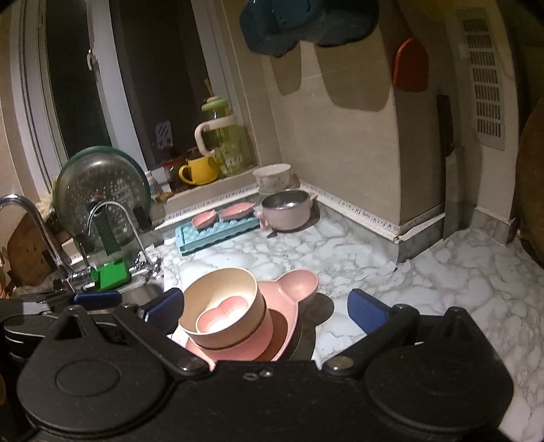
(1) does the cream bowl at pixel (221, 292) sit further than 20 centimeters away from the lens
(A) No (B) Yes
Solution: B
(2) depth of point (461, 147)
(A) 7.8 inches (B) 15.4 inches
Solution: B
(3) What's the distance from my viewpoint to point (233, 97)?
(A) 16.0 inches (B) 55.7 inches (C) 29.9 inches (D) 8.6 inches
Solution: C
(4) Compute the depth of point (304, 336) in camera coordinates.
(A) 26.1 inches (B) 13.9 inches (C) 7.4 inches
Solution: B
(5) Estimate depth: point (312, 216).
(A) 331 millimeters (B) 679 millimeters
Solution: B
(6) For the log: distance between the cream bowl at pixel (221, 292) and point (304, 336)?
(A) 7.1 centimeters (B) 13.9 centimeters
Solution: B
